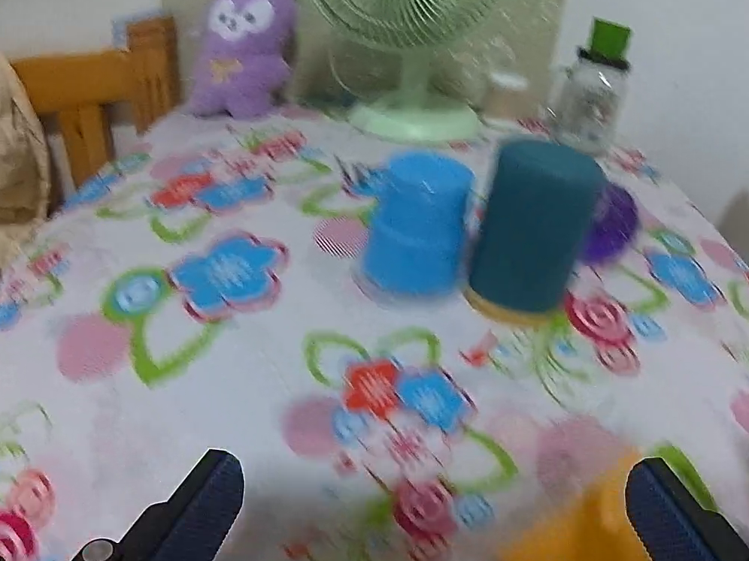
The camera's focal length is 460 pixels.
Looking at the purple plush and the blue cup at (419, 230), which would measure shorter in length if you took a ruler to it?
blue cup
Horizontal direction for moving the purple plush to the green lid? (left/right)
right
i need to know: does the dark teal cup at (532, 241) go farther from the camera or closer to the camera when it's moved to the green lid?
farther
Horizontally in the image, is the blue cup at (419, 230) on the left or the right of the purple plush?
right
to bring the blue cup at (419, 230) to the green lid, closer to camera or farther from camera?
farther
To get the purple plush onto the blue cup at (419, 230), is the required image direction down or up?
down
is the blue cup at (419, 230) left or right of the dark teal cup at (532, 241) in this picture?
left
In the image, to move the dark teal cup at (532, 241) to the purple plush, is the direction down or up?
up
